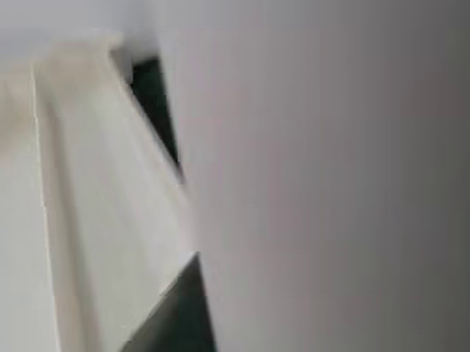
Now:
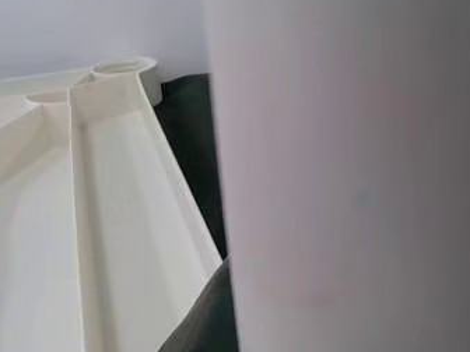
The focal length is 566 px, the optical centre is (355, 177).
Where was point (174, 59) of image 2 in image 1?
[143, 39]
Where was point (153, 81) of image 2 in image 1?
[125, 59]
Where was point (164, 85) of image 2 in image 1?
[135, 66]
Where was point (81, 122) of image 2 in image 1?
[48, 101]
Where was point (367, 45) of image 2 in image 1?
out of view
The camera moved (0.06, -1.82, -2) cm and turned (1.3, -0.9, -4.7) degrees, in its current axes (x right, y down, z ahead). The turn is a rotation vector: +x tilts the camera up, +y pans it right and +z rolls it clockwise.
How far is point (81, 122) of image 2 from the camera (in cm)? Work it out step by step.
Same point in image 1: (48, 101)
Lens distortion: small
Without the rotation = (48, 101) rotated by (-1.3, 0.9, 4.7) degrees = (67, 90)
Parallax in y = 90 − 122 = -32 px
Pixels from centre = 90 − 177 = -87 px
Depth = (focal length × move down − pixels from centre × move ahead) ÷ parallax = (566 × (-1.82) − (-87) × (-2)) ÷ (-32) = (-1030.12 − 174) ÷ (-32) = -1204.12 ÷ (-32) = 37.6 cm
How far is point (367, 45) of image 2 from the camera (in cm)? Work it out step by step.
Same point in image 1: out of view, so can't triangulate
Depth ≈ 5.5 cm
